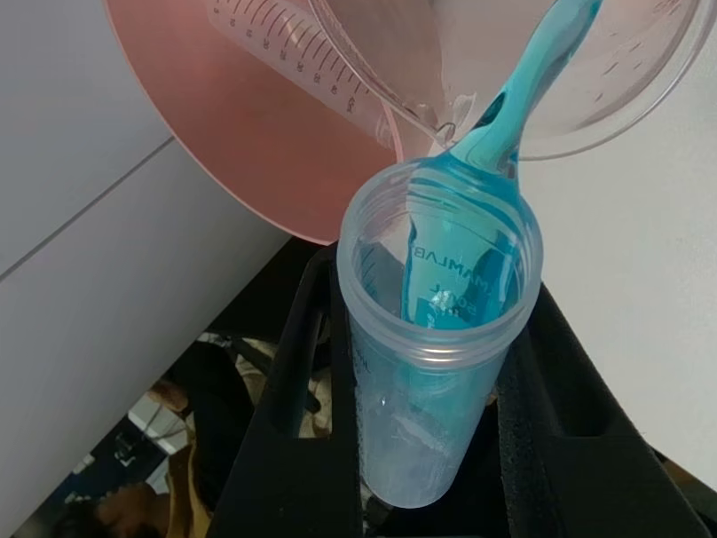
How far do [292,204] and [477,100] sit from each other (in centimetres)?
10.1

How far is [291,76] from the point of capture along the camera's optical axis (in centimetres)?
23.9

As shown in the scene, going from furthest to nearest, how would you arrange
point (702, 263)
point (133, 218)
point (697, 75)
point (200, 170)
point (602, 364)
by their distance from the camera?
point (200, 170)
point (133, 218)
point (602, 364)
point (702, 263)
point (697, 75)

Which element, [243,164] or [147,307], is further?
[147,307]

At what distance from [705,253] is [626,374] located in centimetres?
11.9

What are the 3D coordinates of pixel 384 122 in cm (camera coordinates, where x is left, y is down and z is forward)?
(-1.0, -5.7, 22.5)

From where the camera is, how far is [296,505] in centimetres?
7.0

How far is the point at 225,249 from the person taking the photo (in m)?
0.65

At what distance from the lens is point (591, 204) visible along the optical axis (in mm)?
262

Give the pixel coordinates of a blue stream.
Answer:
[533,64]

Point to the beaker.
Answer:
(607, 98)

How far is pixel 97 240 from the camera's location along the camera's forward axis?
433 mm

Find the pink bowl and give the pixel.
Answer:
(227, 133)

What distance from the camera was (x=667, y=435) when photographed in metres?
0.35

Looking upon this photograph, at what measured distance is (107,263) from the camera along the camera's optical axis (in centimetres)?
46.2

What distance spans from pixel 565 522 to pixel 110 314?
0.51 meters

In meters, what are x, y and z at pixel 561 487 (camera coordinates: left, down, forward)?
(-0.025, 0.027, 0.070)

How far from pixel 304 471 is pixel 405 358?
1.16 inches

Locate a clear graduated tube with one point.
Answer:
[292,49]

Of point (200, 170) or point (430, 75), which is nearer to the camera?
point (430, 75)

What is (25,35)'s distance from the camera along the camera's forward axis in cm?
28.8
